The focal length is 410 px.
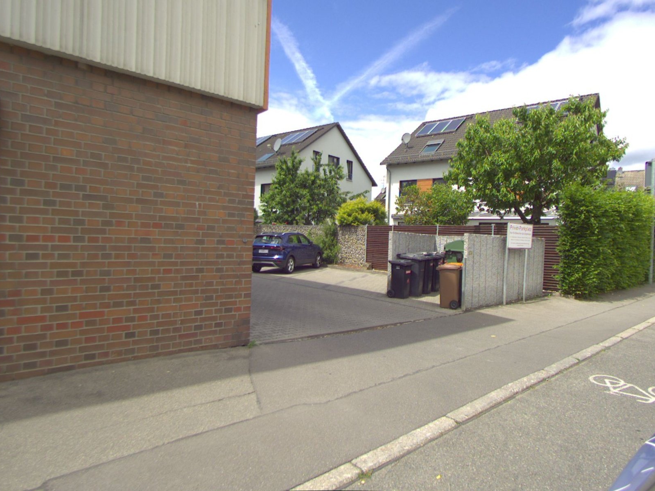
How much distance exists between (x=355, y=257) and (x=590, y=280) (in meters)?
9.36

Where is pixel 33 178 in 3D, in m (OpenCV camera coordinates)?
(-2.78, -0.61, 3.88)

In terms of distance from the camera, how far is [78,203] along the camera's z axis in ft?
13.4

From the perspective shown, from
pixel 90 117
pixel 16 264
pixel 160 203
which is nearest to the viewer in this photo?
pixel 16 264

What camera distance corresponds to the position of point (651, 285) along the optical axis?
556 inches

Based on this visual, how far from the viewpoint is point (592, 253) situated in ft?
35.1

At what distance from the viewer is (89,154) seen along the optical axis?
413 centimetres

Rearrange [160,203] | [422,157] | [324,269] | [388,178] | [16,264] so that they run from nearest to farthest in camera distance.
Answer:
[16,264] < [160,203] < [324,269] < [422,157] < [388,178]

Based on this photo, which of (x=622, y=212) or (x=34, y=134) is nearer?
(x=34, y=134)

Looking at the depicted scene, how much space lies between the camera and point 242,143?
16.9 feet

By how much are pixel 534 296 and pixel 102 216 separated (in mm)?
10126

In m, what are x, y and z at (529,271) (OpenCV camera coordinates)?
(5.27, 0.65, 10.52)

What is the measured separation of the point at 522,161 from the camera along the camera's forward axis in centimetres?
1208

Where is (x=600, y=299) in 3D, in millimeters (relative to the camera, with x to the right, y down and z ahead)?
(7186, 1369, 10624)

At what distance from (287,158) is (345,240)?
9.36 metres

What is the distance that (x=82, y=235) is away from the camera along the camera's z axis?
4.10m

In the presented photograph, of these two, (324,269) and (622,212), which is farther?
(324,269)

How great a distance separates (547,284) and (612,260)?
6.33 ft

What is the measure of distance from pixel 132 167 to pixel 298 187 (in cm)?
2200

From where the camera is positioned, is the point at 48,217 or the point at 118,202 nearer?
the point at 48,217

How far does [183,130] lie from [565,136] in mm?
10548

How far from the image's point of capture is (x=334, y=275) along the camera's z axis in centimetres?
1478

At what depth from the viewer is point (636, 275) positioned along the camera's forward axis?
44.7ft
